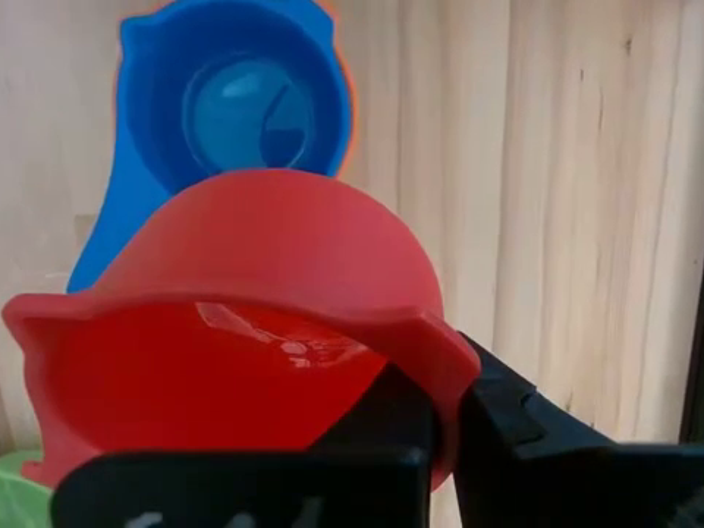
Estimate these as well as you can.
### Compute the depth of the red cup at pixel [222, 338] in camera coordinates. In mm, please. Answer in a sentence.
The camera is separated from the red cup at pixel [222, 338] by 129 mm.

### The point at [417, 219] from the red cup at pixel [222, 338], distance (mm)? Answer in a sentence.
As the crow flies, the point at [417, 219] to the red cup at pixel [222, 338] is 143 mm.

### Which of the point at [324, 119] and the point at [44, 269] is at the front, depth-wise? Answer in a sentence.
Of the two, the point at [324, 119] and the point at [44, 269], the one nearest the camera is the point at [324, 119].

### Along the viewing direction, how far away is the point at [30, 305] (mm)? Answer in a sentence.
From the lens, the point at [30, 305] is about 77 mm away.

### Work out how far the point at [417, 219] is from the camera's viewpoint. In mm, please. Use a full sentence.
The distance between the camera and the point at [417, 219] comes out to 247 mm.

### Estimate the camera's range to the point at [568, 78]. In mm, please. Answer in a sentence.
The point at [568, 78] has a depth from the camera of 238 mm.

